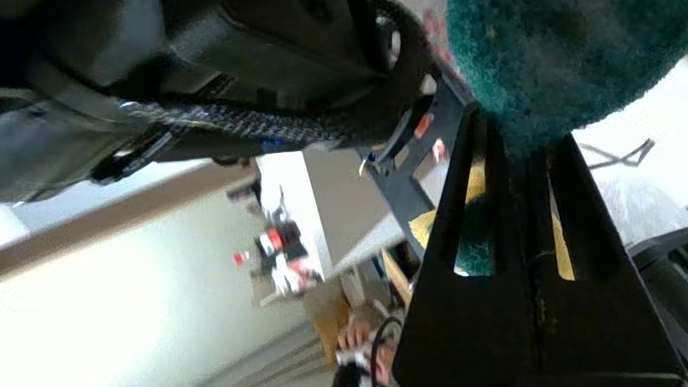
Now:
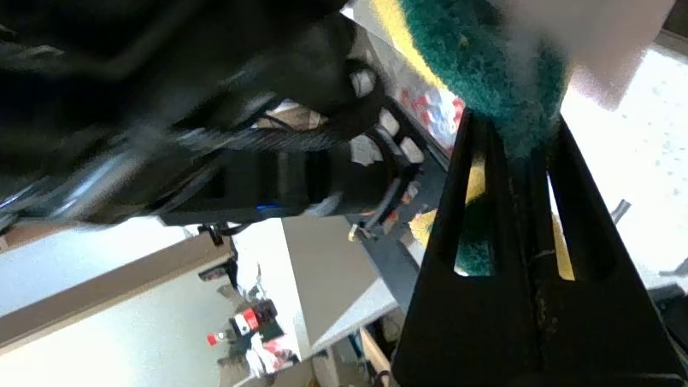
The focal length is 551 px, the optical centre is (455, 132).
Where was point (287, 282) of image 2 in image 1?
[308, 205]
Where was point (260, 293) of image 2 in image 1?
[284, 214]
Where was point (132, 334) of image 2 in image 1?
[167, 248]
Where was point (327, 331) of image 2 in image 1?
[348, 255]
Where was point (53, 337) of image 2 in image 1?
[95, 248]
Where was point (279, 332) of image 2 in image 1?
[302, 252]
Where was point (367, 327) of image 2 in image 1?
[389, 250]
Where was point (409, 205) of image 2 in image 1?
[421, 140]
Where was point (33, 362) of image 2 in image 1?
[79, 271]
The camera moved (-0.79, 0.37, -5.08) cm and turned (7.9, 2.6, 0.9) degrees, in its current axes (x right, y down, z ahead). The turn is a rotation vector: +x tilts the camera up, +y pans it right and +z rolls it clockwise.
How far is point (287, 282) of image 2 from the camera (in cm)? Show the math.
Same point in image 1: (308, 205)
Lens distortion: small
Without the rotation = (308, 205) rotated by (-7.9, -2.6, -0.9) degrees = (278, 288)
Shift in x = 278 - 287 = -9 px, too small to triangulate
Depth: about 155.9 cm
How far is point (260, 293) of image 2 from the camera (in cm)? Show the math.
Same point in image 1: (284, 214)
Lens distortion: small
Without the rotation = (284, 214) rotated by (-7.9, -2.6, -0.9) degrees = (252, 299)
Shift in x = 252 - 260 = -8 px, too small to triangulate
Depth: about 175.4 cm
